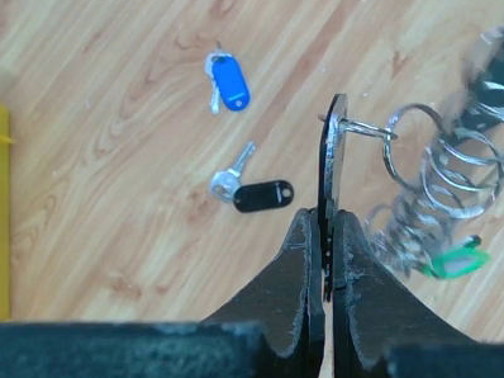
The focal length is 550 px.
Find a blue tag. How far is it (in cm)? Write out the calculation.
Pixel: (226, 80)
Opposite edges: (220, 56), (240, 109)
Span in pixels = √((240 − 220)² + (109 − 56)²) = 57 px
True span ≈ 4.9 cm
Distance from the camera = focal length × true span / span in pixels = 550 × 4.9 / 57 = 47.3 cm
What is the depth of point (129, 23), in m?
0.482
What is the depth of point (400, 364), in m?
0.037
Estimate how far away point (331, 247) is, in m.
0.115
